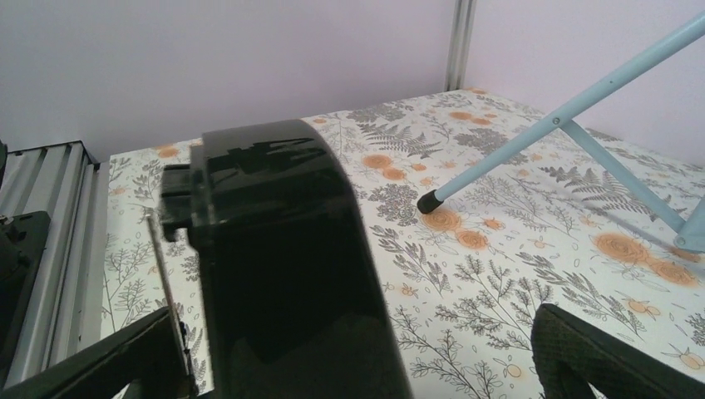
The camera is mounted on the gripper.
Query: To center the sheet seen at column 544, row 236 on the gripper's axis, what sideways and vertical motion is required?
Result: Right: 18.4 cm, down: 11.3 cm
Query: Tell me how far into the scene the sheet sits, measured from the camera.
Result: About 35.8 cm
